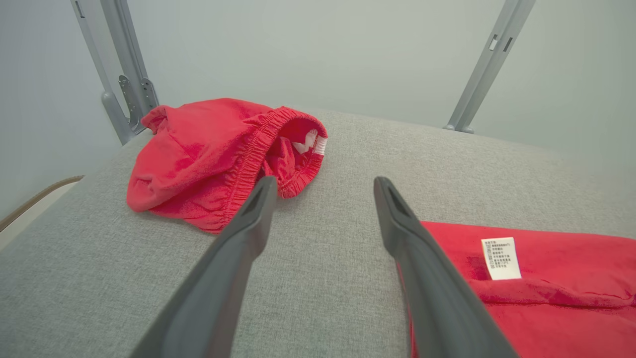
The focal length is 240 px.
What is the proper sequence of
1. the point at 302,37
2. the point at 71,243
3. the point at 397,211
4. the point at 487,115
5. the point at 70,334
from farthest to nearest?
the point at 487,115 > the point at 302,37 > the point at 71,243 > the point at 70,334 > the point at 397,211

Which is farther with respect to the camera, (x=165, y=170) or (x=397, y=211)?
(x=165, y=170)

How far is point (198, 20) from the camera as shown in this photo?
0.646m

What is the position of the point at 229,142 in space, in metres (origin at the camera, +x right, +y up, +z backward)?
(-0.075, 0.025, -0.206)

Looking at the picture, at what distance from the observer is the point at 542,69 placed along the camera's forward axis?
631mm

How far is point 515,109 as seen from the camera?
2.324 ft

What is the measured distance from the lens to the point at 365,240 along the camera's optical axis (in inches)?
8.95

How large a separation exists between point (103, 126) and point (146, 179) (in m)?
0.628

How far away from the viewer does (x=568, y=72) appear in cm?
62.6

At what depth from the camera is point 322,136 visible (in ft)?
0.879

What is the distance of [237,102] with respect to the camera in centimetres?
37.7

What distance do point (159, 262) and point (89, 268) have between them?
5.6 centimetres

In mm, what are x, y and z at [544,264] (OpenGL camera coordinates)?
(204, -84, -209)

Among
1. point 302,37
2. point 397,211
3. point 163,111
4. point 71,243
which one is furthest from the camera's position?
point 302,37

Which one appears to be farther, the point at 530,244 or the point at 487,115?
the point at 487,115

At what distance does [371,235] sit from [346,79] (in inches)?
22.76

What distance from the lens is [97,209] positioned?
0.234 meters

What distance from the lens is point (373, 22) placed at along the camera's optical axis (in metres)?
0.609

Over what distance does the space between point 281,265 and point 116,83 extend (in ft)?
2.612

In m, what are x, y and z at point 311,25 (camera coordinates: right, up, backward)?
(-0.016, 0.385, -0.628)

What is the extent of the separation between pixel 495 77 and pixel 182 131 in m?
0.789

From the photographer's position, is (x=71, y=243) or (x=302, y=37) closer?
(x=71, y=243)

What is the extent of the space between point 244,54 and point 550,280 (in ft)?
2.539
